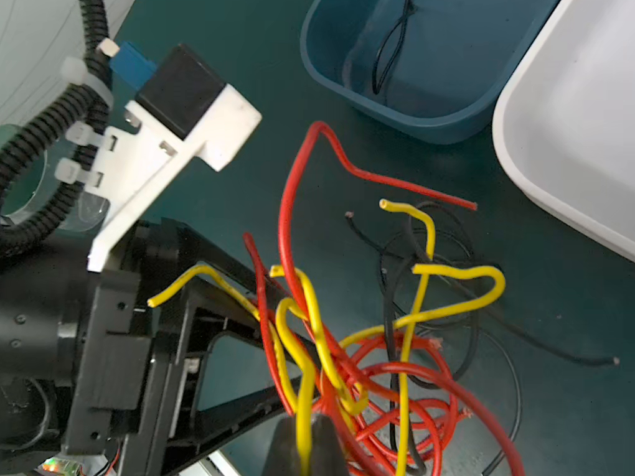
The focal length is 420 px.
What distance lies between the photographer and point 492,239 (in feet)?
1.004

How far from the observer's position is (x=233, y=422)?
17.3 centimetres

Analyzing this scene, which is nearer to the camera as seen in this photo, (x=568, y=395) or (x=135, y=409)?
(x=135, y=409)

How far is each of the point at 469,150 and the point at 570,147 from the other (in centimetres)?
6.6

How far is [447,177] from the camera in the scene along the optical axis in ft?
1.070

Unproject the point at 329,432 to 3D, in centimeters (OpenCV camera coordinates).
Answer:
(0.2, 3.7, 9.0)

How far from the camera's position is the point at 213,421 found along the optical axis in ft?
0.562

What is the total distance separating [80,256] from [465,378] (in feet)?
0.822

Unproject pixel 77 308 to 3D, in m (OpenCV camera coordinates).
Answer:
(-0.091, 0.025, 0.160)

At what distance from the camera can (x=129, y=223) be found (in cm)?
14.6

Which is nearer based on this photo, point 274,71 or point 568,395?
point 568,395

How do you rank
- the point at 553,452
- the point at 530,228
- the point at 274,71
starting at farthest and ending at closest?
the point at 274,71 → the point at 530,228 → the point at 553,452

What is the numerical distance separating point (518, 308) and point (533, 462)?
0.286 feet

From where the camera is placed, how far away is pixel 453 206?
321 mm

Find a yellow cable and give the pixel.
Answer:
[319,331]

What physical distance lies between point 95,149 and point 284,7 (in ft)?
1.126

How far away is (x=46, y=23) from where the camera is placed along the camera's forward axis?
0.495 m

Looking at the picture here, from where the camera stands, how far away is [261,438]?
0.355m
